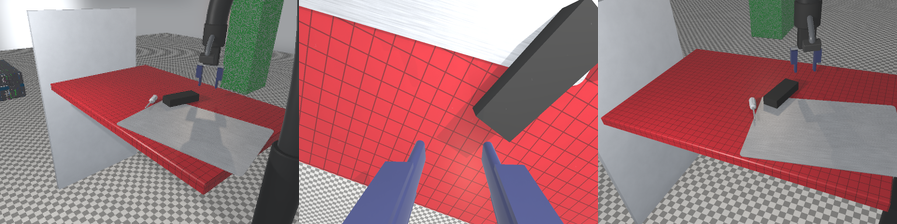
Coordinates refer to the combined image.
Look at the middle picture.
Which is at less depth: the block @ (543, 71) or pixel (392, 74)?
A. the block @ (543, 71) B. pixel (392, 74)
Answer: A. the block @ (543, 71)
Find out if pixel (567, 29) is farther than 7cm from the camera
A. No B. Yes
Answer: B. Yes
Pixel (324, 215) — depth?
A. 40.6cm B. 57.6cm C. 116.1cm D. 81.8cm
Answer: C. 116.1cm
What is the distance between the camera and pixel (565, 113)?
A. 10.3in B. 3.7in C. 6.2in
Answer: C. 6.2in
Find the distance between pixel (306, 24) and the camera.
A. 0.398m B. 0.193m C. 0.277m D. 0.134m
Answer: D. 0.134m
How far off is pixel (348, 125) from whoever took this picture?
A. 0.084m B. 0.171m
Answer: B. 0.171m
